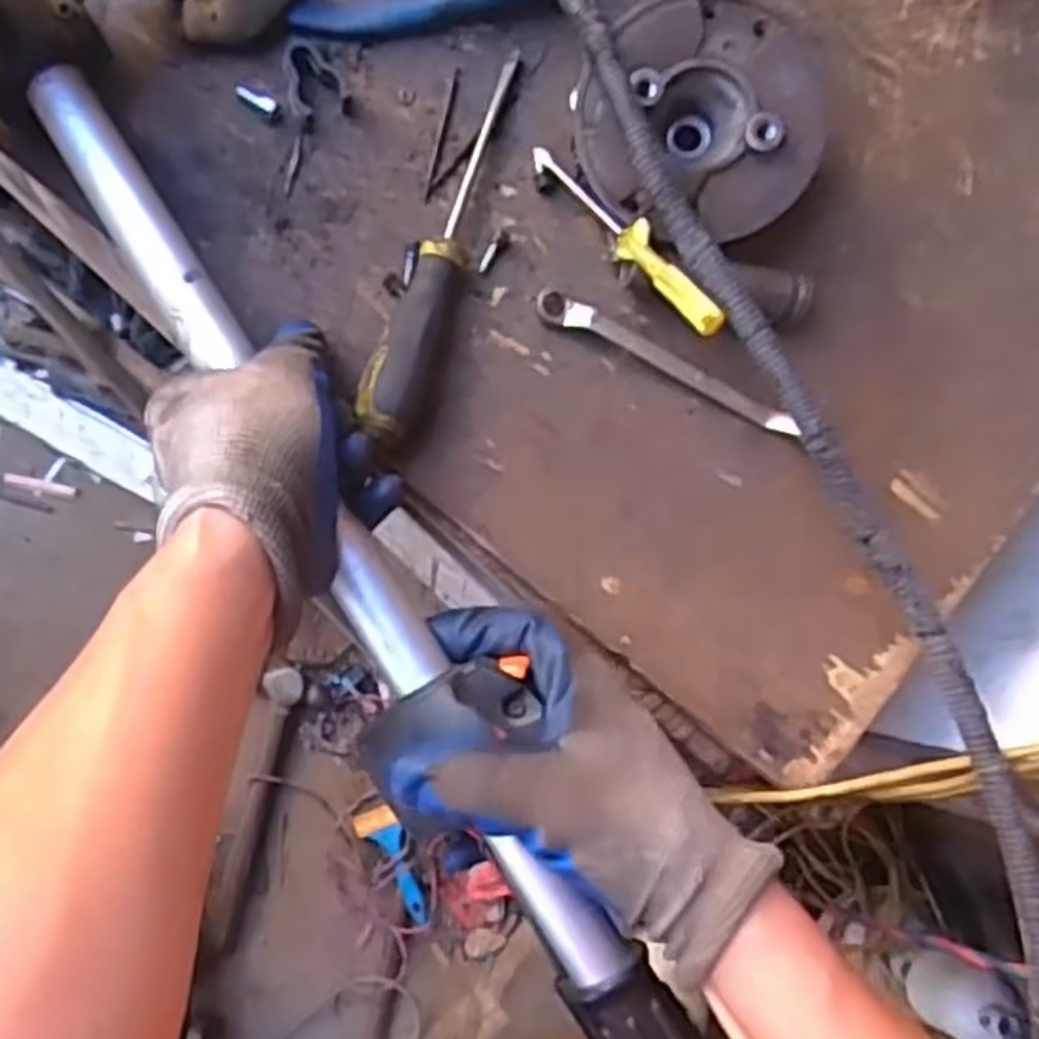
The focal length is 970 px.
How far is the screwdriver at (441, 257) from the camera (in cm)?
42.1
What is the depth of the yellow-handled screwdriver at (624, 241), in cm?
41.0
